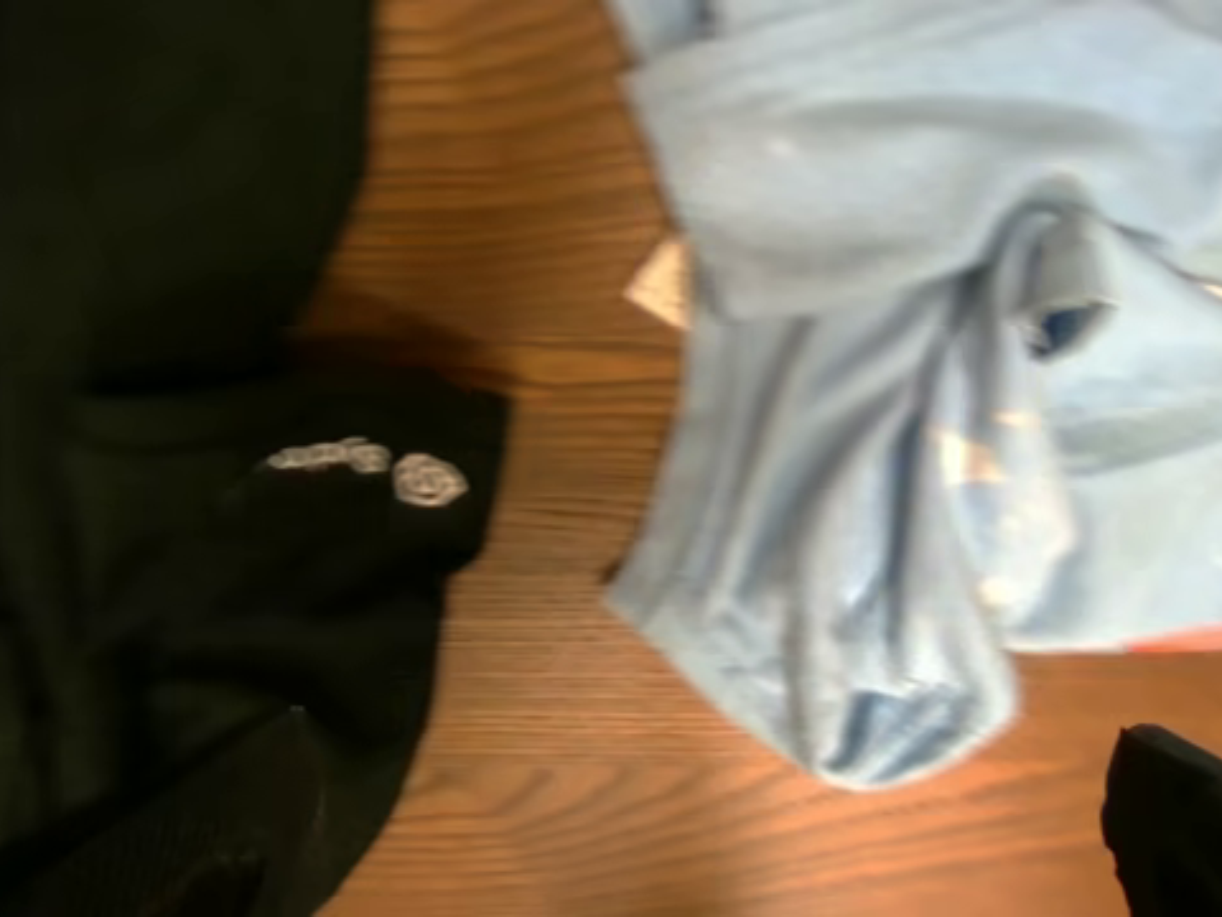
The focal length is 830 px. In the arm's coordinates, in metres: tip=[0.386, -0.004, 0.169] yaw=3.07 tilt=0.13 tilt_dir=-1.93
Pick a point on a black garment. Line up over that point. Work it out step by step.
Black garment: pixel (169, 597)
Going straight down, the gripper lands at: (695, 385)
Gap right in the picture ≈ -0.160 m
Gap up in the picture ≈ -0.060 m
Picture right, in the arm's axes = (cos(yaw), sin(yaw)) = (cos(3.07), sin(3.07)) = (-0.997, 0.072)
Picture up, in the arm's axes = (-sin(yaw), cos(yaw)) = (-0.072, -0.997)
Move = gap right · picture right + gap up · picture up = -0.160 · (-0.997, 0.072) + (-0.060) · (-0.072, -0.997) = (0.164, 0.048) m
Goal = tip + move = (0.386, -0.004) + (0.164, 0.048) = (0.550, 0.044) m
Distance to move = √(0.164² + 0.048²) = 0.171 m
Already lined up (within 0.02 m)? 0.171 ≥ 0.02, so no
